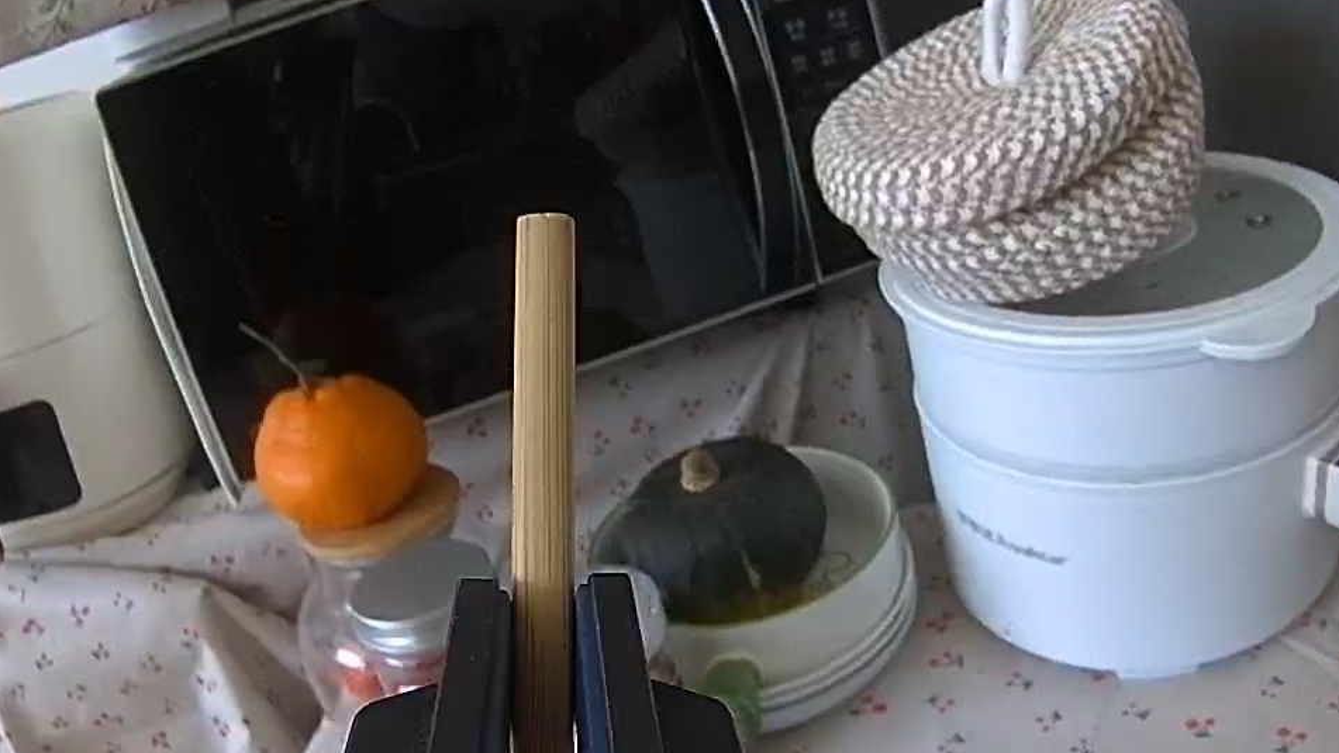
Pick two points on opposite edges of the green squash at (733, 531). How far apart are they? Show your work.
Actual size: about 10.9 cm
Endpoints: (597, 531), (824, 531)
Size in pixels = 824 - 597 = 227 px
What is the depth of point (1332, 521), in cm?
33.3
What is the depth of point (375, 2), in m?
0.54
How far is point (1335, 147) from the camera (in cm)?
45.4
